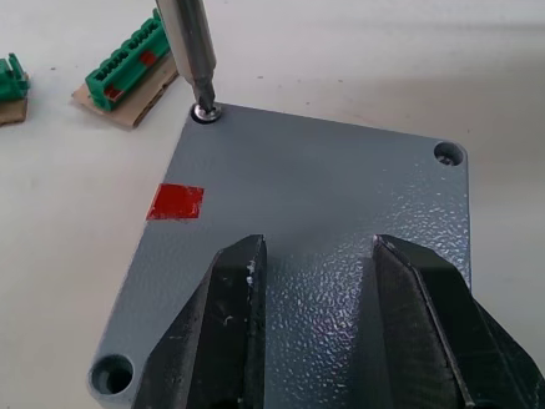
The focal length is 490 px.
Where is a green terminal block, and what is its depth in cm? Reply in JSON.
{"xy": [121, 70], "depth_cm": 18.3}
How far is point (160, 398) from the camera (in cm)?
6.1
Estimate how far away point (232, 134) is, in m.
0.128
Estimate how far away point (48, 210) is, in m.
0.167
